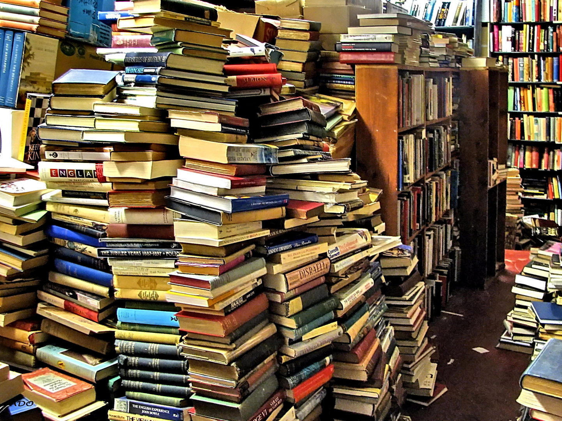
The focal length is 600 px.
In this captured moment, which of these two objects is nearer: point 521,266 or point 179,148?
point 179,148

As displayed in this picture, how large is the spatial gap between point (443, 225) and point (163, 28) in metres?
2.96

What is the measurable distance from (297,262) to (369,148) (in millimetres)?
1329

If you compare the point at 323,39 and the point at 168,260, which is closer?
the point at 168,260

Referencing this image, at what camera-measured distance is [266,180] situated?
2288 millimetres

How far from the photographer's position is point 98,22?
314 centimetres

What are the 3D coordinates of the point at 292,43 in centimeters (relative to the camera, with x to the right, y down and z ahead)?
(6, -95, 343)

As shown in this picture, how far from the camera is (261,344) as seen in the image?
83.9 inches

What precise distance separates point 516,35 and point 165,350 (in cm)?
588

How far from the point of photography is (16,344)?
8.38ft

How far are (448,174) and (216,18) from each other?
2.81 meters

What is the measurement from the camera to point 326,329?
229 centimetres

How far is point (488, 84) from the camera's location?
4712mm

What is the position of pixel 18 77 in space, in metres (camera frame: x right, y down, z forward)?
(-1.22, -0.62, 2.81)

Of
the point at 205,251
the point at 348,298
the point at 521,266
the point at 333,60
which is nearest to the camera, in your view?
the point at 205,251

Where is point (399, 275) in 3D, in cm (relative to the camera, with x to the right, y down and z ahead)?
(61, 33, 308)

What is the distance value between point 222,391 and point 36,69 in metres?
1.81

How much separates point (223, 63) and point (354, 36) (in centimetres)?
131

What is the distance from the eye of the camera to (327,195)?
233 centimetres

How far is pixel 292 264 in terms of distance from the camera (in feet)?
7.30

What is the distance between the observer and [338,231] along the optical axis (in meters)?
2.58

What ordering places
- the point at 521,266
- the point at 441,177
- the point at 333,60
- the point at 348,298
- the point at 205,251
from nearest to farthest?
the point at 205,251 → the point at 348,298 → the point at 333,60 → the point at 441,177 → the point at 521,266
